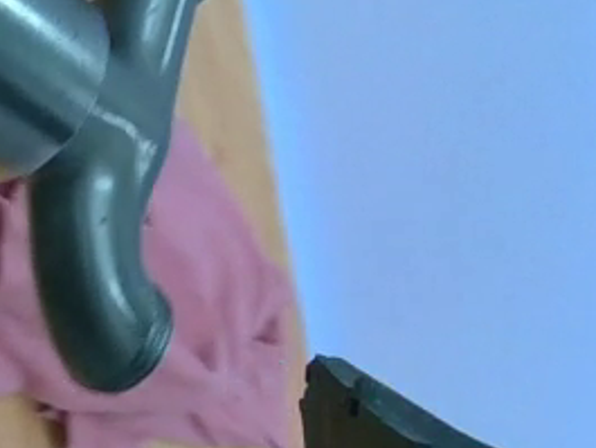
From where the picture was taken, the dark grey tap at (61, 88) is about twelve centimetres away.
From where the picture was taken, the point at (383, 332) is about eighty-two centimetres away.
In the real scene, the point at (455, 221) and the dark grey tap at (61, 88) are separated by sixty-six centimetres, point to point.
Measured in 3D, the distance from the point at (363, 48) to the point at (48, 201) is sixty-three centimetres.
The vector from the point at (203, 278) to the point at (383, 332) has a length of twenty-nine centimetres.
